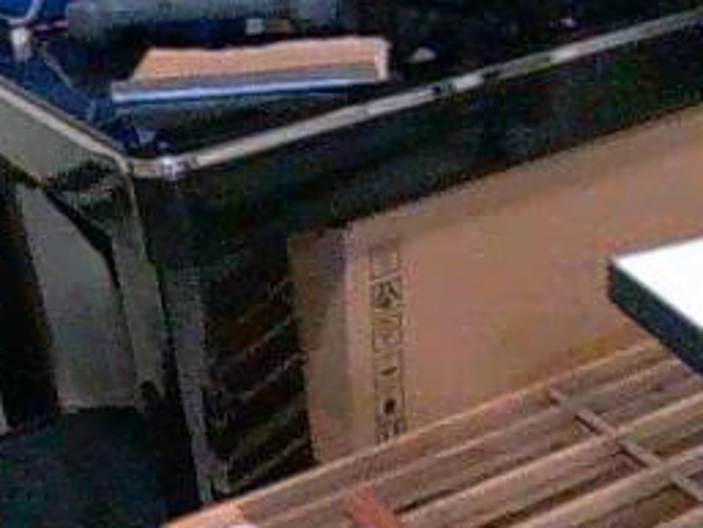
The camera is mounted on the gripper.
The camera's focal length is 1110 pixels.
Query: How far is pixel x=696, y=15 from me, looking through this camera? Reply in plain English.
Result: The z-distance from the camera to pixel x=696, y=15 is 73.5 centimeters.
Query: How far away does pixel x=433, y=367 sit from the point where this was shot? Reply in plain English.
Result: The camera is separated from pixel x=433, y=367 by 75.1 centimeters.
Query: For the log: distance between pixel x=94, y=28 and pixel x=540, y=422? Reply in plain English.
Result: Measured point to point, pixel x=94, y=28 and pixel x=540, y=422 are 39.1 centimeters apart.
Query: Could you check if pixel x=540, y=422 is closer to the camera than 48 centimeters? (yes/no)
Result: No.
Query: Estimate how far from the lens pixel x=94, y=28 is. Reply in plain English.
Result: Pixel x=94, y=28 sits 74.6 centimeters from the camera.
Query: Need depth of pixel x=441, y=113 from the camera. Reply in plain English.
Result: Judging by eye, pixel x=441, y=113 is 65.4 centimeters from the camera.
Query: If I'm looking through this camera, how far away is pixel x=220, y=460? Reply in plain English.
Result: The distance from the camera to pixel x=220, y=460 is 67.6 centimeters.
